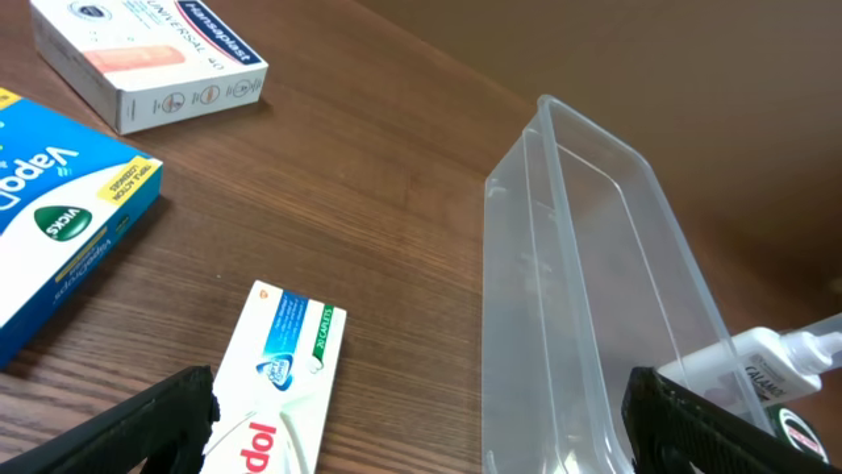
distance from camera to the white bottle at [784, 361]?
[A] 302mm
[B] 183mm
[A] 302mm
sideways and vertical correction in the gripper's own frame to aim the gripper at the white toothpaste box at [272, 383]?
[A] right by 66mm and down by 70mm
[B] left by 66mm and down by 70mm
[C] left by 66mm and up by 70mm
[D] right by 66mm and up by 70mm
[B] left by 66mm and down by 70mm
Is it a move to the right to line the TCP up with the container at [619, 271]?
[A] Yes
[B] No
[A] Yes
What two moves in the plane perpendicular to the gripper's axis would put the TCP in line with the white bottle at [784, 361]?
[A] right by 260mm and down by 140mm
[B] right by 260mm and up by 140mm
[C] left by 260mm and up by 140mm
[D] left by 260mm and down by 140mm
[A] right by 260mm and down by 140mm
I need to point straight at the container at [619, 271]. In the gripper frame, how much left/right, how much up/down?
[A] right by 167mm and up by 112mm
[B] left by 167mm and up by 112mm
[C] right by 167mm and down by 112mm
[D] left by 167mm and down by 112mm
[C] right by 167mm and down by 112mm
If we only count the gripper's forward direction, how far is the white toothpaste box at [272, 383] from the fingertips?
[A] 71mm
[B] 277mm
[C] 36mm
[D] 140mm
[A] 71mm
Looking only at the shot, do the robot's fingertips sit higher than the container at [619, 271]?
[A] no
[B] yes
[A] no
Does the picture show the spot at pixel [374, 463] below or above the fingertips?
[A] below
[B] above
[A] below
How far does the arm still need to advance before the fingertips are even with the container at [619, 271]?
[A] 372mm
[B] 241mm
[B] 241mm
